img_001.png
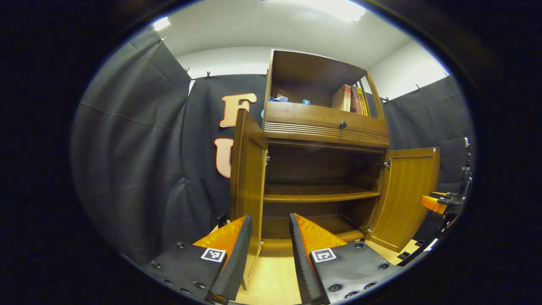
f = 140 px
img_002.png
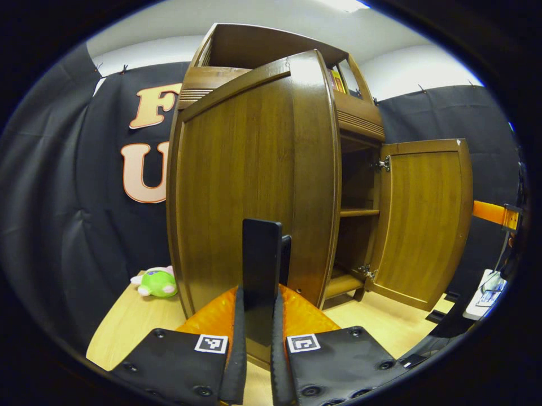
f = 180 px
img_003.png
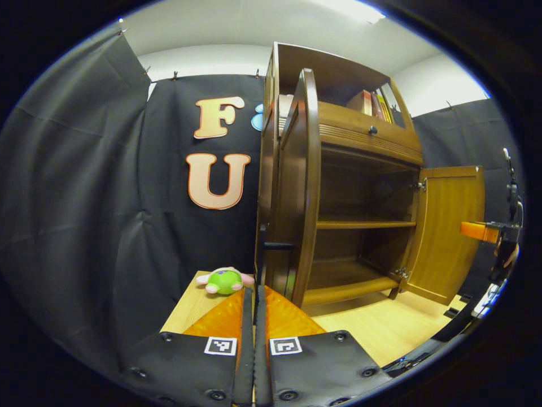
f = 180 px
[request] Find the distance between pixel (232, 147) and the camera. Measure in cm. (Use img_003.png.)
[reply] 92.7 centimeters.
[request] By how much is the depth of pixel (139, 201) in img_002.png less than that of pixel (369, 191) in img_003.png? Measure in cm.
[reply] 16.7 centimeters.
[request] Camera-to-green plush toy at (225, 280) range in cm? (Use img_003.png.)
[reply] 63.5 centimeters.
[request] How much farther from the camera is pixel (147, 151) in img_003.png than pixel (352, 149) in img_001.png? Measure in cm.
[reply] 31.2 centimeters.
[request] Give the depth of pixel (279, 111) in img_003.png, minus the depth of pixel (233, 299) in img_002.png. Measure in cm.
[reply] 32.3 centimeters.
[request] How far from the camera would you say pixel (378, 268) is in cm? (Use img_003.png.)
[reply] 72.9 centimeters.
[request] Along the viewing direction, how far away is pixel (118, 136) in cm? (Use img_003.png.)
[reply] 54.9 centimeters.
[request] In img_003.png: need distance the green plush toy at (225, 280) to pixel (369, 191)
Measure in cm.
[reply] 86.1 centimeters.
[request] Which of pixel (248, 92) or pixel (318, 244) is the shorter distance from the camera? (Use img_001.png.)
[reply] Pixel (318, 244).
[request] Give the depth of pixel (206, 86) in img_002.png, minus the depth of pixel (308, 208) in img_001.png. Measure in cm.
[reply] -55.6 centimeters.
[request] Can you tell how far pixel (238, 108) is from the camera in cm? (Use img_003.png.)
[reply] 93.7 centimeters.
